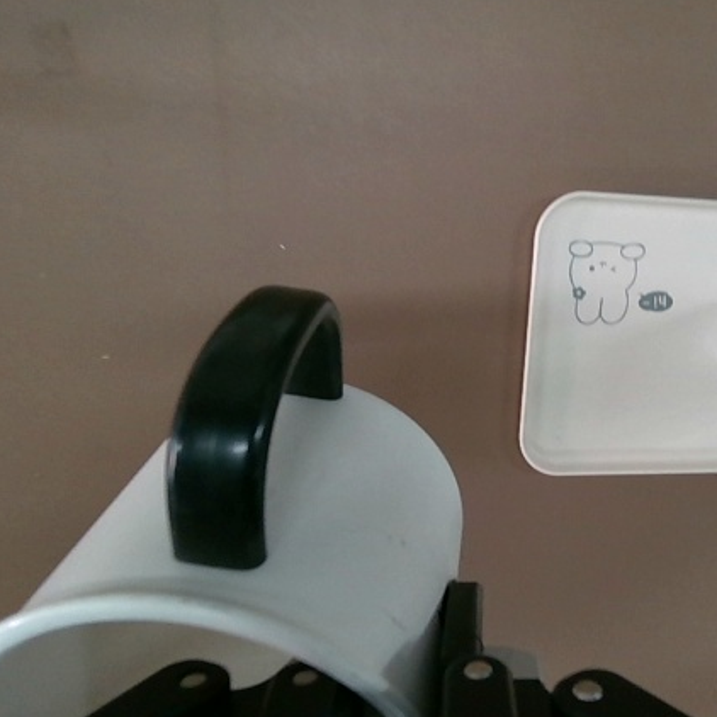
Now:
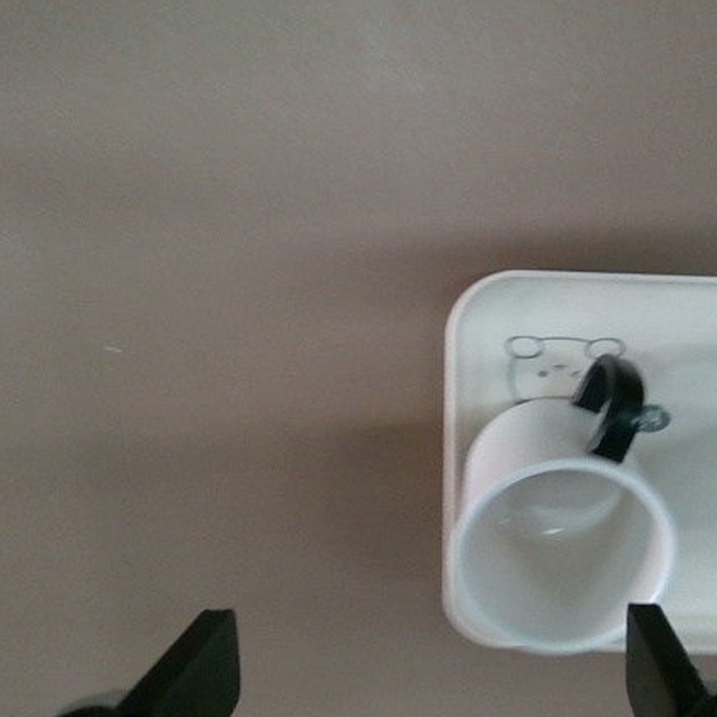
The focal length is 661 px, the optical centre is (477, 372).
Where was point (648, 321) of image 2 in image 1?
[661, 232]
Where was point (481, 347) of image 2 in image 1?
[554, 248]
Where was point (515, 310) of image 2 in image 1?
[577, 221]
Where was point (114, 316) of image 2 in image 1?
[289, 219]
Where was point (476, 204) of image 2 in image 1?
[555, 146]
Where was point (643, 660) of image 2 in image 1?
on the gripper
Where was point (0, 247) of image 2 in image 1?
[206, 162]
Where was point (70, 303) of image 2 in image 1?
[255, 207]
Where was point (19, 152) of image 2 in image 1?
[232, 91]
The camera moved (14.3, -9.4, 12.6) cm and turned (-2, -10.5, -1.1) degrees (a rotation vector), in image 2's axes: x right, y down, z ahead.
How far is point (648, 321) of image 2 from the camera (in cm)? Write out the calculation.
Same point in image 1: (661, 232)
Lens distortion: small
With the camera's turn undone = (661, 232) rotated by (2, 10.5, 1.1) degrees = (806, 202)
Disparity in x = 806 − 648 = 158 px
Pixels from centre = 806 − 477 = 329 px
Depth = (focal length × move right − pixels from centre × move ahead) ÷ disparity = (661 × 14.3 − 329 × 12.6) ÷ 158 = (9452.3 − 4145.4) ÷ 158 = 5306.9 ÷ 158 = 33.6 cm
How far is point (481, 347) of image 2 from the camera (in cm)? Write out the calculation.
Same point in image 1: (554, 248)
Lens distortion: small
With the camera's turn undone = (554, 248) rotated by (2, 10.5, 1.1) degrees = (685, 221)
Disparity in x = 685 − 481 = 204 px
Pixels from centre = 685 − 477 = 208 px
Depth = (focal length × move right − pixels from centre × move ahead) ÷ disparity = (661 × 14.3 − 208 × 12.6) ÷ 204 = (9452.3 − 2620.8) ÷ 204 = 6831.5 ÷ 204 = 33.5 cm
